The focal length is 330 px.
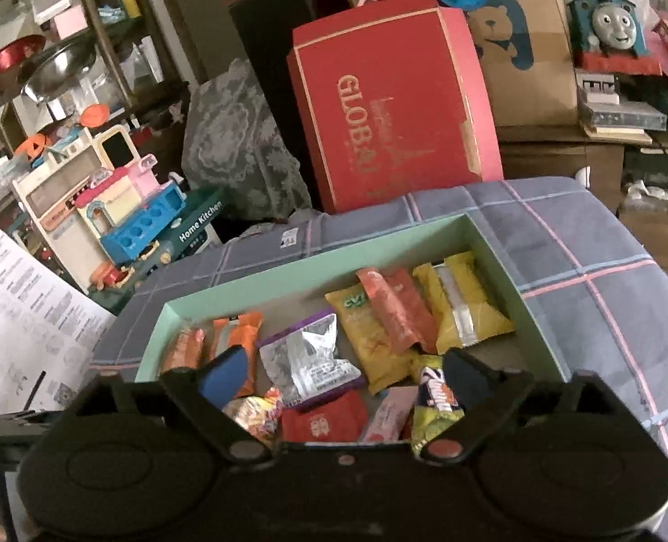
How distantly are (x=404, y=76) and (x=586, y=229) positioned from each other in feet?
1.238

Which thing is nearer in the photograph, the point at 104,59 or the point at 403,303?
the point at 403,303

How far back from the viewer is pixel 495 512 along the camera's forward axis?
0.037m

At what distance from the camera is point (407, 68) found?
48.5 cm

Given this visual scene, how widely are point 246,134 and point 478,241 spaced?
84.3 centimetres

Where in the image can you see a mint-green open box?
[309,265]

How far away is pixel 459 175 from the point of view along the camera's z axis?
0.533 m

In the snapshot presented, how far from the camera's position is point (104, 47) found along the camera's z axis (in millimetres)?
792

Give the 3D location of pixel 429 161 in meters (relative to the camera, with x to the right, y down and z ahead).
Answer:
(0.163, -0.189, 0.541)

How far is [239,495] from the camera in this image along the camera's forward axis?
4.4 cm

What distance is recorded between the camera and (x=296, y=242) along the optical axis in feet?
1.664

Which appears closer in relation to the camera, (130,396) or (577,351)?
(130,396)

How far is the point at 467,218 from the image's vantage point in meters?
0.327

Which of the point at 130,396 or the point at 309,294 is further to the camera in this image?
the point at 309,294

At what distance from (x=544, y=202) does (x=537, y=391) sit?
16.77 inches

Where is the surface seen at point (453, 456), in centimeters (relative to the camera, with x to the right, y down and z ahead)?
(2.1, 3.4, 5.1)

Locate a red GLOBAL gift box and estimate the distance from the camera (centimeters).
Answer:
[390, 107], 52.4 centimeters

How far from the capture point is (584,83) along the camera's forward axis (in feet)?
1.583

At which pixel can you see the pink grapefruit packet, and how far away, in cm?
(388, 417), 23.3 cm

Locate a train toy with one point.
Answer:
(612,21)

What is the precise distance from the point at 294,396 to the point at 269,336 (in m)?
0.107
